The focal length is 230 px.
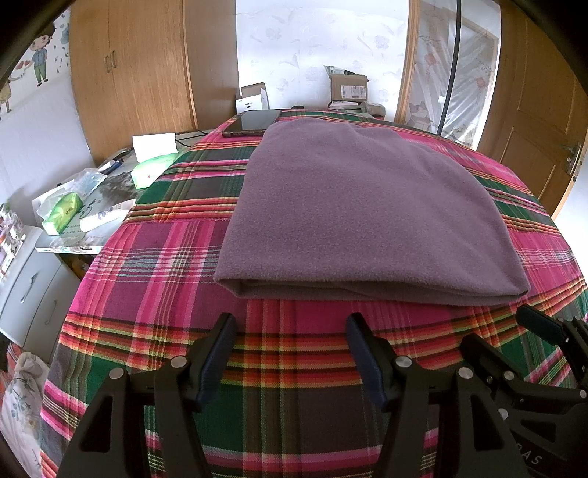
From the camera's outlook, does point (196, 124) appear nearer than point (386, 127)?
No

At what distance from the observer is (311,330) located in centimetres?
12.2

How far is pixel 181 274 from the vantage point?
145mm

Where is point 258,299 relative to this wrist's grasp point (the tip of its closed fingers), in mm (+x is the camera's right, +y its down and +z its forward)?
(-19, -9, 4)

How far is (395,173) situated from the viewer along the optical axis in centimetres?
14.9

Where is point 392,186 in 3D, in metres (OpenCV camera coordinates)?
(0.069, -0.048, 0.136)

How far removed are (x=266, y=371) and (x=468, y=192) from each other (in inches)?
8.36

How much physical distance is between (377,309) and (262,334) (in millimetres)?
71

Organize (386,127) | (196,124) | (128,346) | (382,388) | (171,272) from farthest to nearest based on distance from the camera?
(196,124) > (386,127) > (171,272) > (128,346) > (382,388)

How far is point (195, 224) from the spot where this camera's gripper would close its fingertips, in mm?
112

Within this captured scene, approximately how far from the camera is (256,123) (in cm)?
32.5

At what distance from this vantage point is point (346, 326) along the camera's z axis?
0.123m

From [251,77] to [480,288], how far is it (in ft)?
4.843

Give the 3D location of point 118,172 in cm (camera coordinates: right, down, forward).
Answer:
(-57.5, -28.4, 54.3)

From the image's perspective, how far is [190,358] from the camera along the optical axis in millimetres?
78

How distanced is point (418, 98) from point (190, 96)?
1.462 meters

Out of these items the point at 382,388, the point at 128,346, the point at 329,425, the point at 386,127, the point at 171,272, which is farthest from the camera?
the point at 386,127

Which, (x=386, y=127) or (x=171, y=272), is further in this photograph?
(x=386, y=127)

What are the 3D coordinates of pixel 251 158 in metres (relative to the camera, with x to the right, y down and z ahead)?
(-0.029, -0.073, 0.153)

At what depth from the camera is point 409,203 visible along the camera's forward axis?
0.127 meters

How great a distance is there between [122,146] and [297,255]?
4.207ft

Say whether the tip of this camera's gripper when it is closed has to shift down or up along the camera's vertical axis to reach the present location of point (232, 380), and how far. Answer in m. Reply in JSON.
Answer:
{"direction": "down", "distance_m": 0.030}

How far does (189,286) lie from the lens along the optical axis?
0.138 metres

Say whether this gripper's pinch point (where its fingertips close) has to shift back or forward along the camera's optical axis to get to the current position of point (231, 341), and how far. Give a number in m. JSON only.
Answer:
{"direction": "back", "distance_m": 0.024}

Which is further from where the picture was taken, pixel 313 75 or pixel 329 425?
pixel 313 75

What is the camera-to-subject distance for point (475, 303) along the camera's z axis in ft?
0.355

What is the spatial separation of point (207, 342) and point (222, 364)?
0.50 inches
